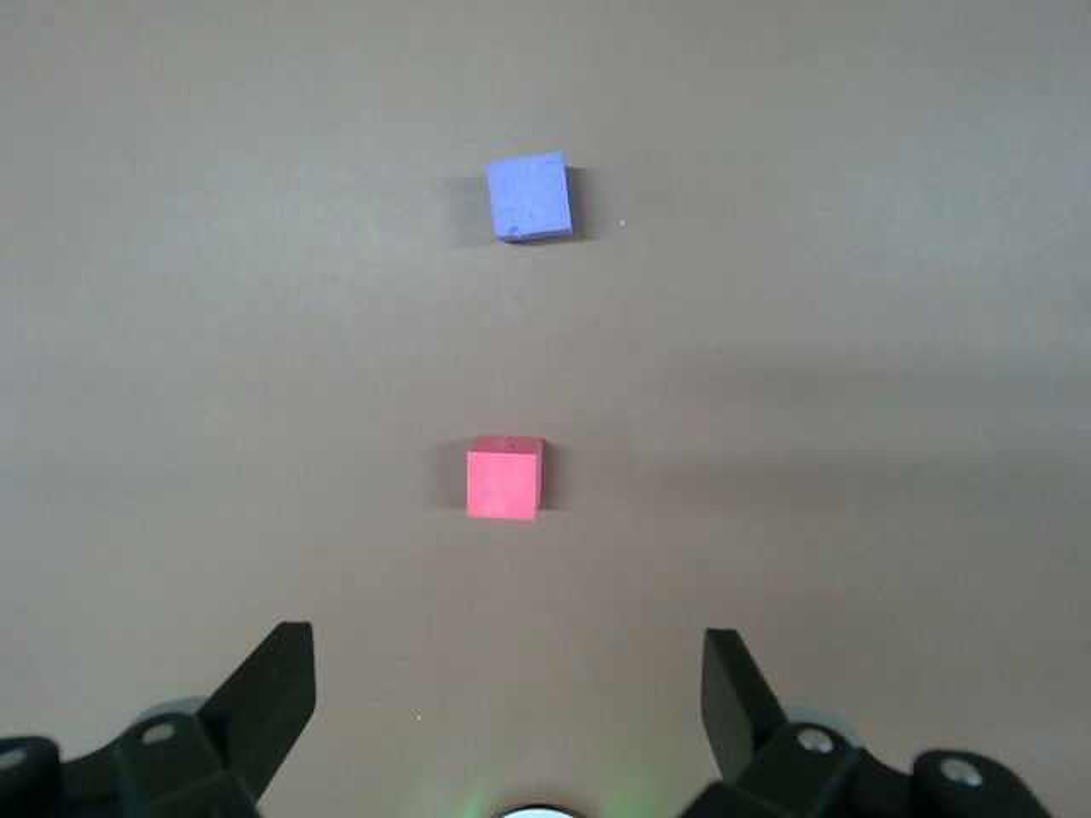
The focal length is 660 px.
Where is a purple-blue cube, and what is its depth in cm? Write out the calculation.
Location: (531, 198)
Endpoints: (525, 157), (535, 240)
Size in pixels = √((535 - 525)² + (240 - 157)²) = 84 px
Physical size ≈ 6.3 cm
Distance = focal length · physical size / size in pixels = 660 · 6.3 / 84 = 49.5 cm
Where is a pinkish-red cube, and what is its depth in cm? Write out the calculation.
Location: (505, 479)
Endpoints: (466, 478), (541, 478)
Size in pixels = 541 - 466 = 75 px
Physical size ≈ 6.4 cm
Distance = focal length · physical size / size in pixels = 660 · 6.4 / 75 = 56.3 cm
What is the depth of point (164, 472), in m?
0.64
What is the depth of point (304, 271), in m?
0.60
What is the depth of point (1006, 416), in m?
0.59
